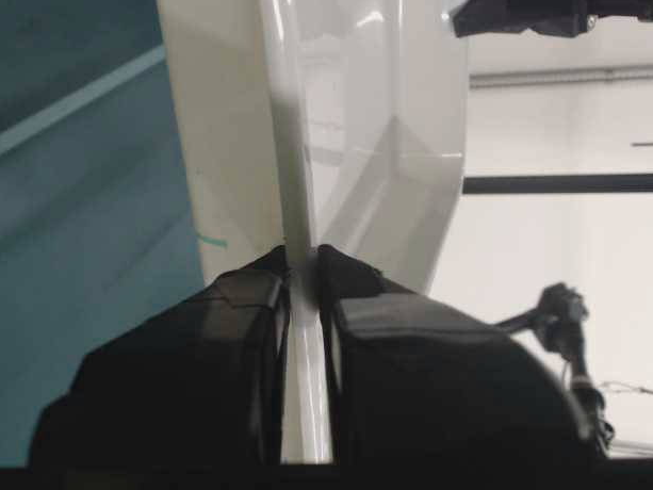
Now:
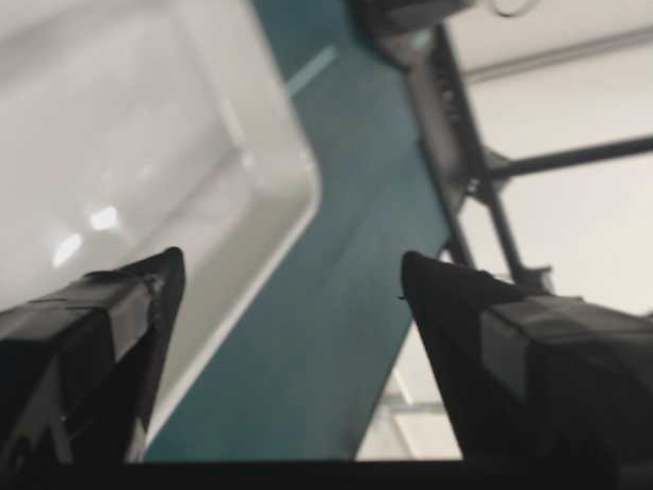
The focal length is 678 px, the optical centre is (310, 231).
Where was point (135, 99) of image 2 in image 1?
out of view
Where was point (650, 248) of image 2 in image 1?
[466, 279]
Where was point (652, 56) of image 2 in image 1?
[489, 103]
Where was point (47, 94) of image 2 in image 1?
out of view
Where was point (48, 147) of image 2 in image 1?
out of view
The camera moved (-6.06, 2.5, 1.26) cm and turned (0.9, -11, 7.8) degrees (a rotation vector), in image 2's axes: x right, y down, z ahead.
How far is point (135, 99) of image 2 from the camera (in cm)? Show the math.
Same point in image 1: out of view, so can't triangulate
Depth ≈ 40.0 cm
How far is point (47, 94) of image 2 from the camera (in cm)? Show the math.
Same point in image 1: out of view, so can't triangulate
Depth ≈ 34.8 cm
